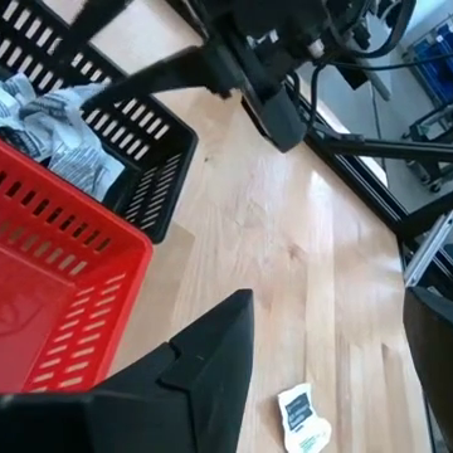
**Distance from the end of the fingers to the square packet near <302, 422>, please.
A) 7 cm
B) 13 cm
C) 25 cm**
C

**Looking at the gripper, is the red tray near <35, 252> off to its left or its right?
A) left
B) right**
A

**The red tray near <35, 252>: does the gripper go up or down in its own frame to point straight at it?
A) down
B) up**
A

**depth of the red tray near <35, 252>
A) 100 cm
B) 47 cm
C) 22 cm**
C

